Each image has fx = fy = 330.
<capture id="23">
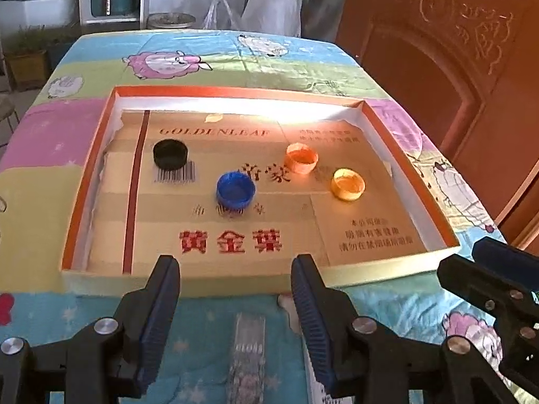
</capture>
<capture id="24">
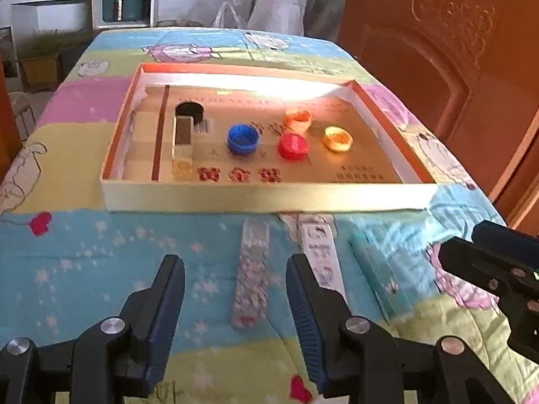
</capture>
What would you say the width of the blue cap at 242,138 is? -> It's about 32 mm across.
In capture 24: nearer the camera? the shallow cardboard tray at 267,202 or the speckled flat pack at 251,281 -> The speckled flat pack, by the look of it.
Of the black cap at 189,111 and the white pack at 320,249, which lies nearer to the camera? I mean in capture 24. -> The white pack, I think.
